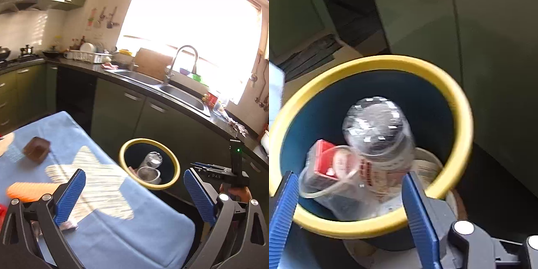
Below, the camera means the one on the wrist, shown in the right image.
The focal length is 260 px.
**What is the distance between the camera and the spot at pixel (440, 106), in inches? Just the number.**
11.8

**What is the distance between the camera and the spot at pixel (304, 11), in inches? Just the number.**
57.9

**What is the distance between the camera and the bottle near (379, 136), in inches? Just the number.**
10.1

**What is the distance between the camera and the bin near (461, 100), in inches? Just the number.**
10.3

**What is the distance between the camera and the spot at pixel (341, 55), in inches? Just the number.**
60.0

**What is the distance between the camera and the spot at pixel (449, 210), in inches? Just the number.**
3.7

